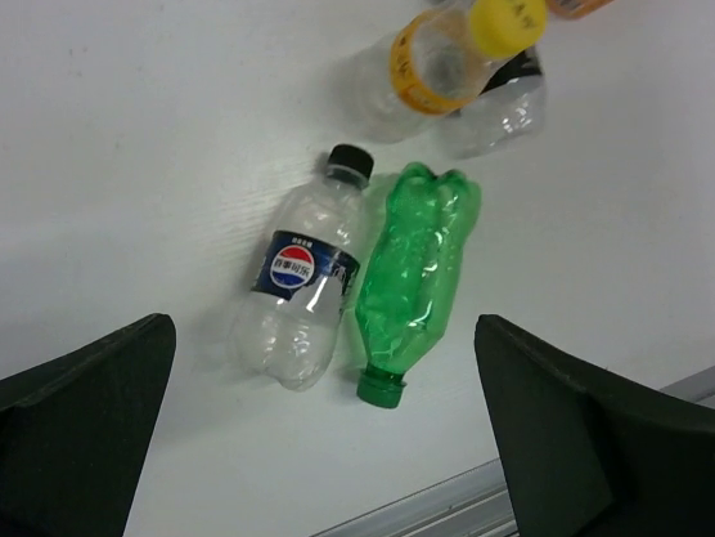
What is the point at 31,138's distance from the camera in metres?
0.28

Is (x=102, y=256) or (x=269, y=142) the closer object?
(x=102, y=256)

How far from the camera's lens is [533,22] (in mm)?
222

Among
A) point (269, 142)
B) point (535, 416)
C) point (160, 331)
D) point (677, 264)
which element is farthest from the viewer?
point (677, 264)

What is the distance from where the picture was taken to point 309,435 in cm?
34.4

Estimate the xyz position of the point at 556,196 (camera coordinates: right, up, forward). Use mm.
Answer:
(159, 58, 406)

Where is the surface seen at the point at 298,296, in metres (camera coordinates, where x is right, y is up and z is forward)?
(-0.033, -0.016, 0.281)

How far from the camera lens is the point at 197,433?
31.8 centimetres

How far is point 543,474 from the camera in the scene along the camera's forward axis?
0.10 meters

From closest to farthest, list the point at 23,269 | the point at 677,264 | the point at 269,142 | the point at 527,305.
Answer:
the point at 23,269, the point at 269,142, the point at 527,305, the point at 677,264

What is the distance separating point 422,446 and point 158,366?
0.922 feet

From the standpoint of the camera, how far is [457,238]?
0.33 m

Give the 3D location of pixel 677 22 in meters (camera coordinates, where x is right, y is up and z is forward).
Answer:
(0.278, 0.214, 0.441)

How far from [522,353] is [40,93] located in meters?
0.30

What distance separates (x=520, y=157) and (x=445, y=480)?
0.837ft

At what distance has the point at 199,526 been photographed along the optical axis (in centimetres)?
32.1

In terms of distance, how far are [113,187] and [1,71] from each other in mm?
84

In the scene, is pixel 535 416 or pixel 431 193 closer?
pixel 535 416

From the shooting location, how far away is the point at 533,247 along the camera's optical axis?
40.1cm

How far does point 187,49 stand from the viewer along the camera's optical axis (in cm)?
30.3

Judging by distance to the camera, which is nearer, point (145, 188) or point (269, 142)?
point (145, 188)

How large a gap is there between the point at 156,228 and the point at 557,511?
272 mm

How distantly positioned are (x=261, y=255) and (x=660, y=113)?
36.7 cm
